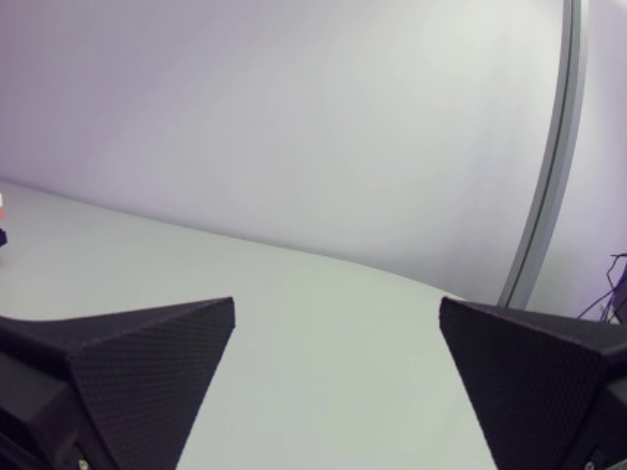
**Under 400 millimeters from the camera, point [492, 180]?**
No

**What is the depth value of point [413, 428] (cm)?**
29.6 centimeters

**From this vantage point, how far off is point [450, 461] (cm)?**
24.9 centimeters

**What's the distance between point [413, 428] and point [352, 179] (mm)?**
578 millimeters

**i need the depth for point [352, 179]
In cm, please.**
76.7 centimeters

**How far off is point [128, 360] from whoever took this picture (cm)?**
5.6 centimeters

